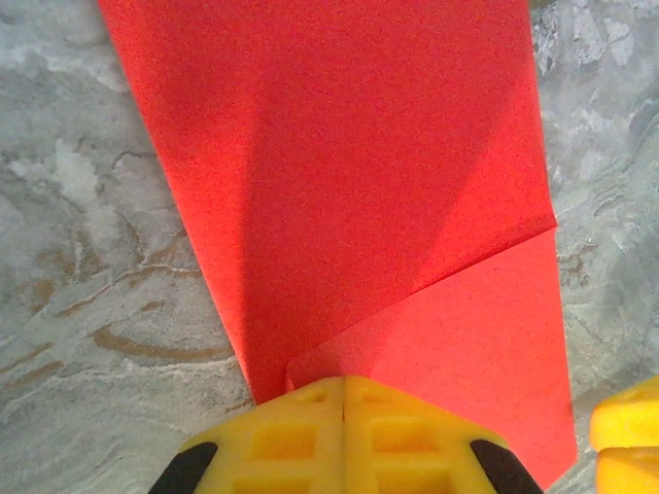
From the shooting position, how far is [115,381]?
0.235ft

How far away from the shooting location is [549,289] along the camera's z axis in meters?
0.12

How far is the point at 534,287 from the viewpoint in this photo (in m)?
0.12

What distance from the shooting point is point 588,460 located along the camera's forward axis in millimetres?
154

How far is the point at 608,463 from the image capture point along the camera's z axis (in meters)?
0.11

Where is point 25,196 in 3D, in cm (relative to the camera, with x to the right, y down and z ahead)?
(-4.8, -0.8, 6.2)

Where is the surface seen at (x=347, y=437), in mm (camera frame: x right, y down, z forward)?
(2, 30, 64)

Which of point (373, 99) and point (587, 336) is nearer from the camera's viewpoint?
point (373, 99)

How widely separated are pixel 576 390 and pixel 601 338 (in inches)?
0.84

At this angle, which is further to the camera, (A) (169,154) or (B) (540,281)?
(B) (540,281)

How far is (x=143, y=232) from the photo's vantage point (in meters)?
0.07

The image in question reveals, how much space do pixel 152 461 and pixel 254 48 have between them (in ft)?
0.26

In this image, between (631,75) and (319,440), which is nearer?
(319,440)

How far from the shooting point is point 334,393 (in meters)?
0.08

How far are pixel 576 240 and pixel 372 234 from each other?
7.9 centimetres

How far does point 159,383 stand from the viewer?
7.5 cm

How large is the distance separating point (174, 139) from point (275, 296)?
1.38 inches
